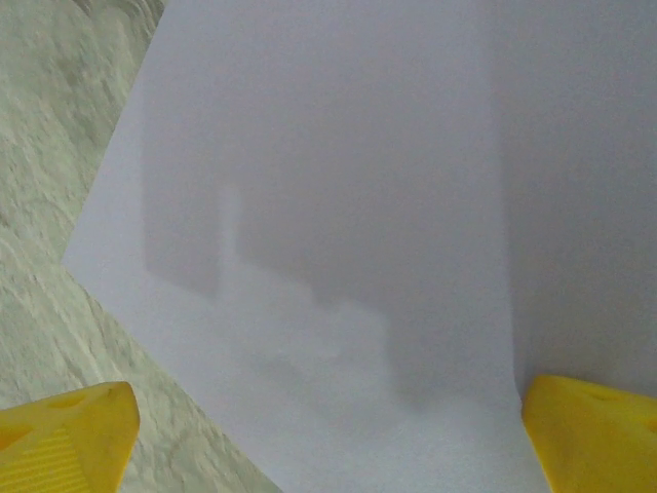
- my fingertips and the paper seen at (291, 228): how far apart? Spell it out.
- Two inches
